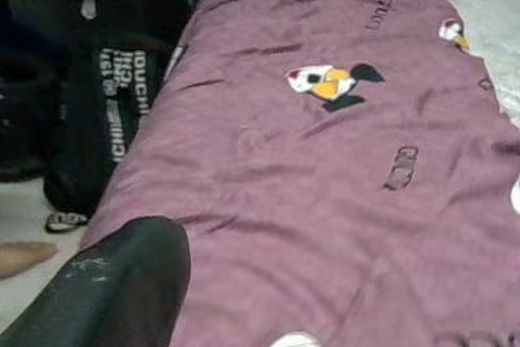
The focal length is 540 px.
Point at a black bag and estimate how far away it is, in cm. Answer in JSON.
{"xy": [116, 74], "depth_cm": 101.0}
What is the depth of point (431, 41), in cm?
85.9
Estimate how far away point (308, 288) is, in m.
0.399
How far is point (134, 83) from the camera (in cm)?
101.7
